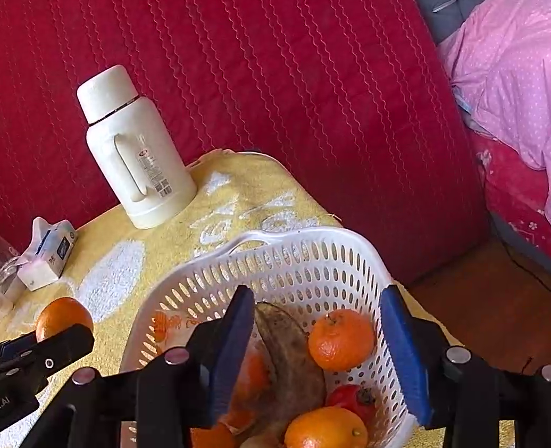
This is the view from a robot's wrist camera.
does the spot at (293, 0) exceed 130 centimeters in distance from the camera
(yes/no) no
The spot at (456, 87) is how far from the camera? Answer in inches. Roughly 39.2 inches from the viewpoint.
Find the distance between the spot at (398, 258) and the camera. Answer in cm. Somewhere near 103.6 centimeters.
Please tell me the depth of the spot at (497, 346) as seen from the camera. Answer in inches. Roughly 29.5 inches from the viewpoint.
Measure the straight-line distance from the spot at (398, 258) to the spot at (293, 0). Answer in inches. My estimate is 35.0 inches.
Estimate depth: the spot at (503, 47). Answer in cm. The camera is 80.4 centimeters from the spot at (503, 47).
